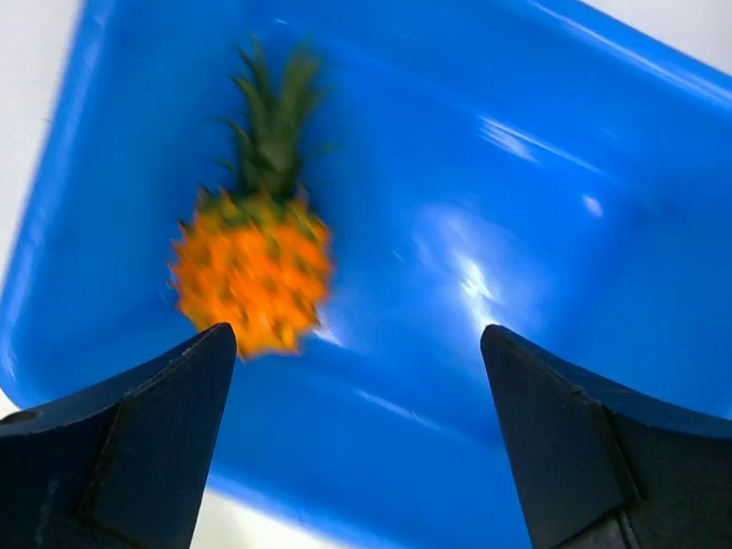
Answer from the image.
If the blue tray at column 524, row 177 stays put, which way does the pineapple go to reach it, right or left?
right
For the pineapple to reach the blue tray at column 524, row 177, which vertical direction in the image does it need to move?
up
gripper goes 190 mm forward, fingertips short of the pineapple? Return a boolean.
false
